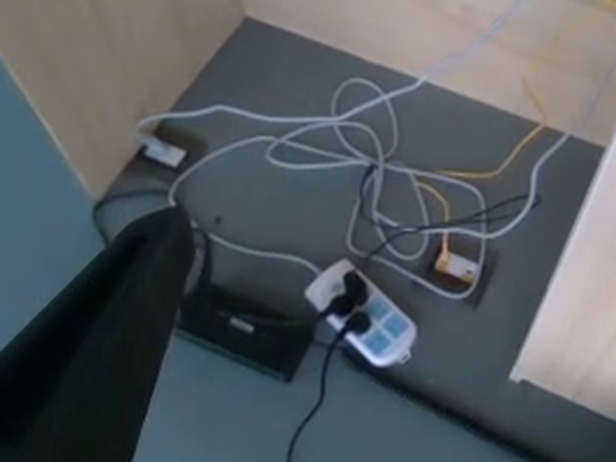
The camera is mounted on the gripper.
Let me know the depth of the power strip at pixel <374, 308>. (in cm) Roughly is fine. 104
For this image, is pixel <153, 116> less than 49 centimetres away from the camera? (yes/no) no
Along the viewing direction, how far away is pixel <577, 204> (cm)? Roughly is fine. 111
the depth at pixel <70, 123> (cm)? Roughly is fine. 108
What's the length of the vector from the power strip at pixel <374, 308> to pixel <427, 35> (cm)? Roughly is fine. 42
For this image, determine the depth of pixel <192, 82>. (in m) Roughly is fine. 1.27
